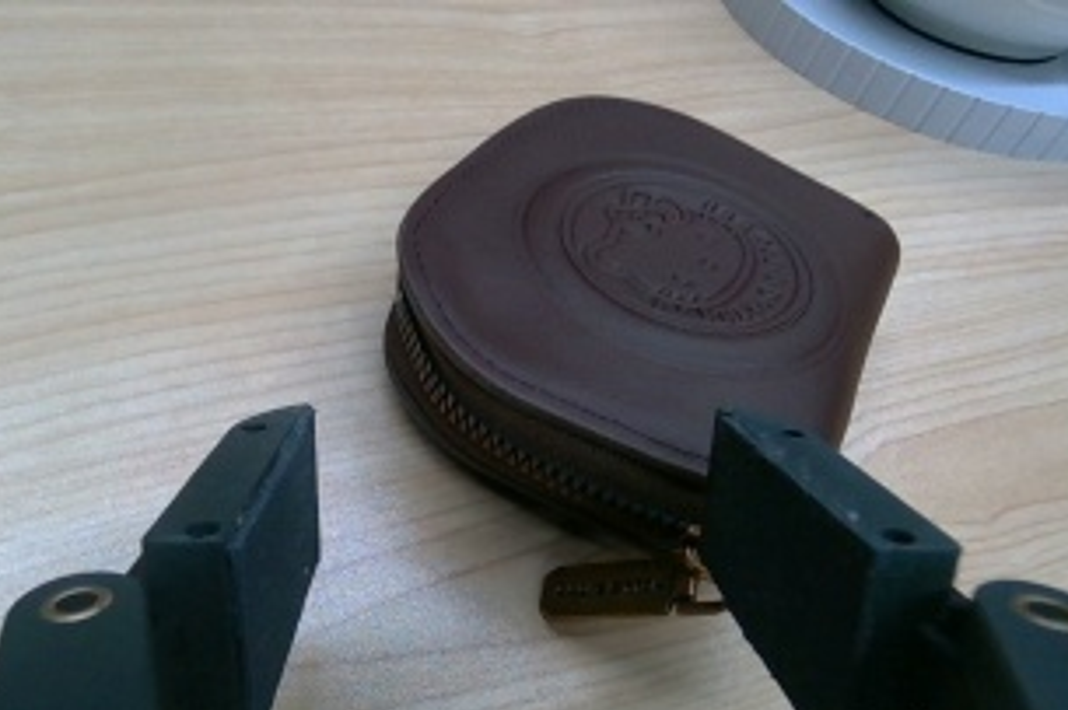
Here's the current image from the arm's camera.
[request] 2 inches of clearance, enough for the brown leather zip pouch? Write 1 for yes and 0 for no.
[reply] 0
